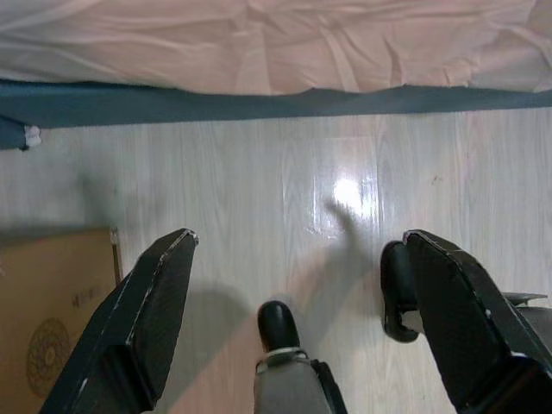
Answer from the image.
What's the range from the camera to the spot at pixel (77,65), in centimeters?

36.8 centimeters

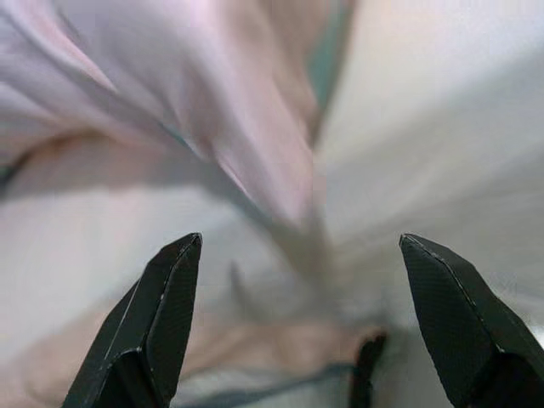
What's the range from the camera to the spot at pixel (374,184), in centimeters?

13.1 centimeters

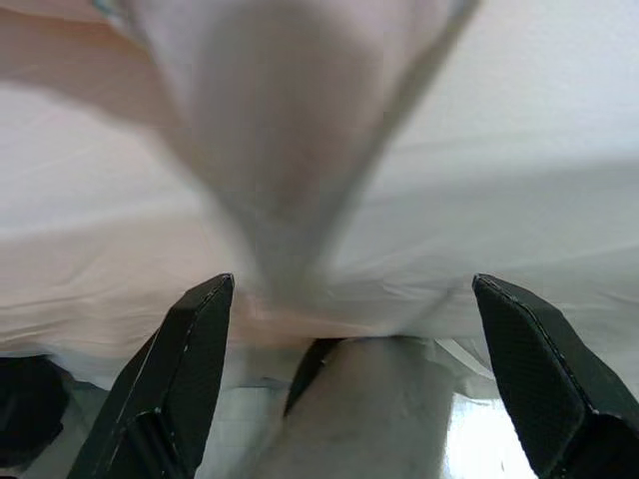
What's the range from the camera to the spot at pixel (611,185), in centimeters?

10.6 centimeters

